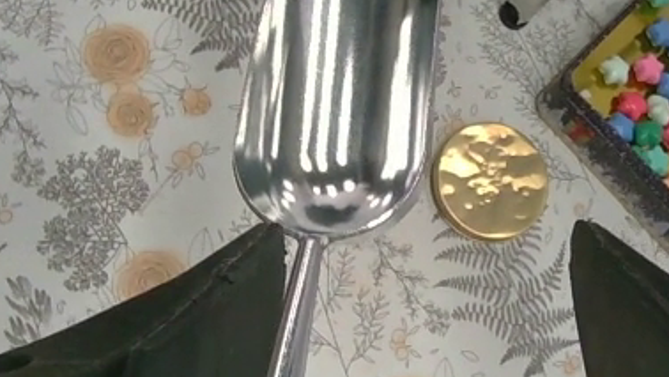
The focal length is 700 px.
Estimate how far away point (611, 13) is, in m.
0.557
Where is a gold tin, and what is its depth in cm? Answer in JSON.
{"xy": [491, 172], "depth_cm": 47.9}
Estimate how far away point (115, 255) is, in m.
0.407
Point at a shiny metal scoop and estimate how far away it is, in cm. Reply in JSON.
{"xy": [333, 133], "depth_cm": 21.0}
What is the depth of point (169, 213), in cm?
42.2
